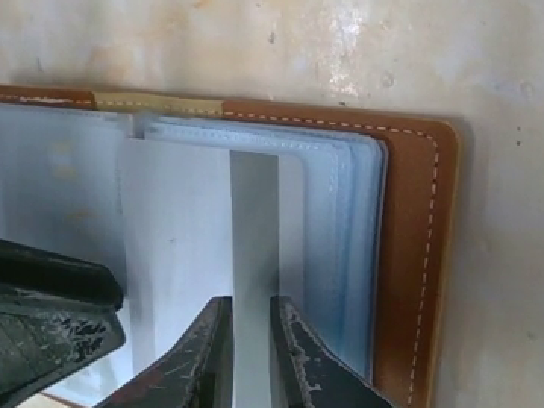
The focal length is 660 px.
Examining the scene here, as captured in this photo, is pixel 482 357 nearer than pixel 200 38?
Yes

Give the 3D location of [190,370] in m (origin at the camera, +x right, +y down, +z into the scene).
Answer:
(-0.012, 0.025, 0.097)

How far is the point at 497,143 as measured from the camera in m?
0.121

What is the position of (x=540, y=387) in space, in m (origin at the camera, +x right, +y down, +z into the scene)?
(0.052, 0.036, 0.127)

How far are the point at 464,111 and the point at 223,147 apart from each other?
0.181 feet

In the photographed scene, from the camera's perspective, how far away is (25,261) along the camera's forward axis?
0.170 meters

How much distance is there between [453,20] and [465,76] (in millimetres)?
10

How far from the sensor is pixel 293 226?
14.6cm

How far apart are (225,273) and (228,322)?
0.035 meters

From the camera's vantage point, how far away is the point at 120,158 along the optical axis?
0.172 meters

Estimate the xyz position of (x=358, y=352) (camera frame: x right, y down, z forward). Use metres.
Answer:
(0.019, 0.033, 0.144)

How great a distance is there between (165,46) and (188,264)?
0.055 meters

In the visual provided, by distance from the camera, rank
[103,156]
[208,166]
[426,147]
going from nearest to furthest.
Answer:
1. [426,147]
2. [208,166]
3. [103,156]

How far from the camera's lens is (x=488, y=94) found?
0.120 meters

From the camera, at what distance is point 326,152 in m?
0.137

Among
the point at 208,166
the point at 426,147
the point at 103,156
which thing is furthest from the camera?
the point at 103,156

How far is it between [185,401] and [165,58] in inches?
4.05

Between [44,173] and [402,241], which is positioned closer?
[402,241]

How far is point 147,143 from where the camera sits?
165mm

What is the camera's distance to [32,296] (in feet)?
0.520

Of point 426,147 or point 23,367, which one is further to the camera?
point 23,367

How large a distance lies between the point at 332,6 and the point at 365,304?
6.2 centimetres

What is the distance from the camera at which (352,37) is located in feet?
0.440
